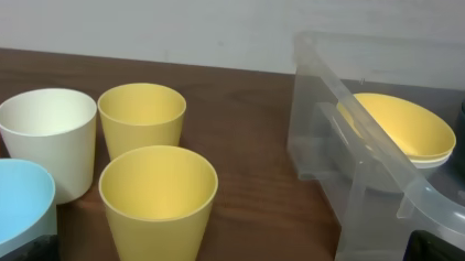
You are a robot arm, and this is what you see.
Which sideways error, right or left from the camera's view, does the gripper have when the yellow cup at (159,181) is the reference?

right

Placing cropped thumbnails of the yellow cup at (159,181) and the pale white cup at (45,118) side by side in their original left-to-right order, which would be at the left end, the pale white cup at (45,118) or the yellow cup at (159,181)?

the pale white cup

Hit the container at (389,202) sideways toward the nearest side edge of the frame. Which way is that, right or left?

right

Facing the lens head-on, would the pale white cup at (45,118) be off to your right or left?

right

